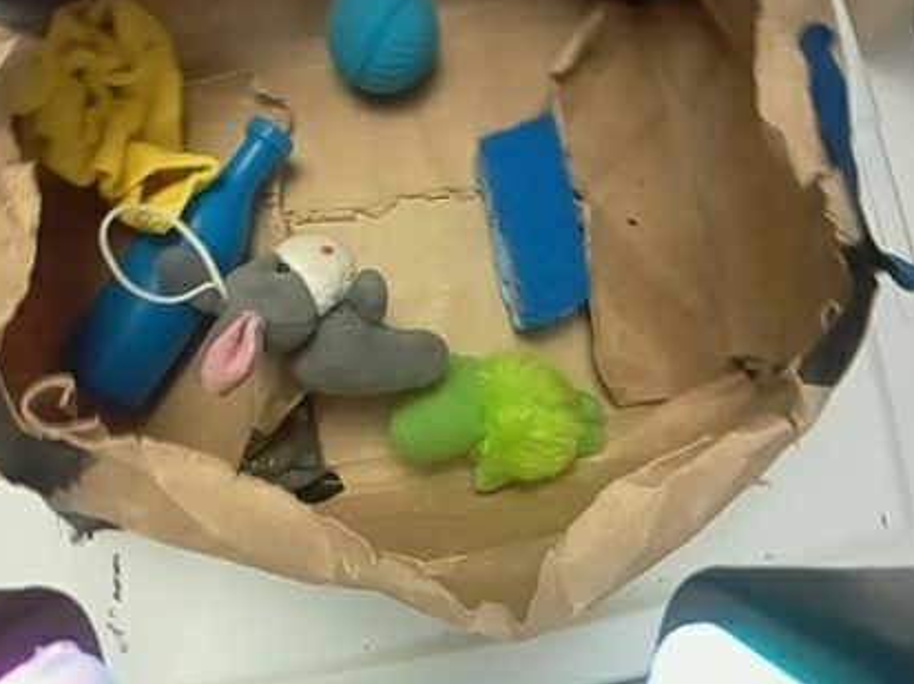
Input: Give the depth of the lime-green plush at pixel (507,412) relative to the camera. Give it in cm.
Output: 22.7
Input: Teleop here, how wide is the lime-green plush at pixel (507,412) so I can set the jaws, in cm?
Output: 4.2
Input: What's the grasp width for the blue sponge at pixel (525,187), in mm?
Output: 29
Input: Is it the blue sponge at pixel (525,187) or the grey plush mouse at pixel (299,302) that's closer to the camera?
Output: grey plush mouse
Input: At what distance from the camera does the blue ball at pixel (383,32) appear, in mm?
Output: 238
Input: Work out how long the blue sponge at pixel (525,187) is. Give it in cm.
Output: 6.8
